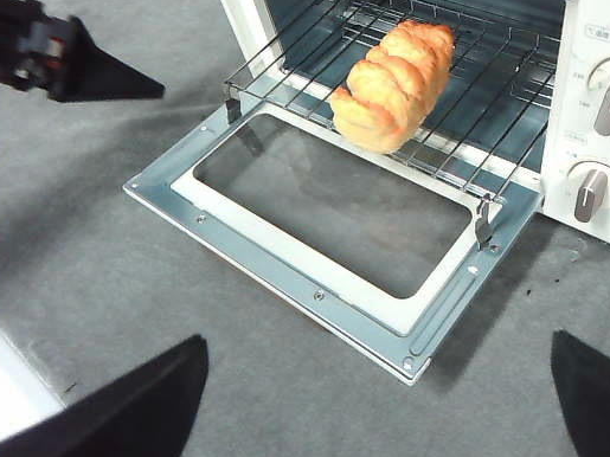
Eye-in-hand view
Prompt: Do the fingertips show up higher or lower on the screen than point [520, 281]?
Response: Lower

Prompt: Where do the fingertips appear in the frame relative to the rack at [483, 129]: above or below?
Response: Below

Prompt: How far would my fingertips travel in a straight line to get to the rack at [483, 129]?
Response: Approx. 344 mm

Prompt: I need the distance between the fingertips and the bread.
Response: Approx. 257 mm

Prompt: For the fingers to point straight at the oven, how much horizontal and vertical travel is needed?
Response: Right: 108 mm and up: 54 mm

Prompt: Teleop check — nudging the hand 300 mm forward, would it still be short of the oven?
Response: No

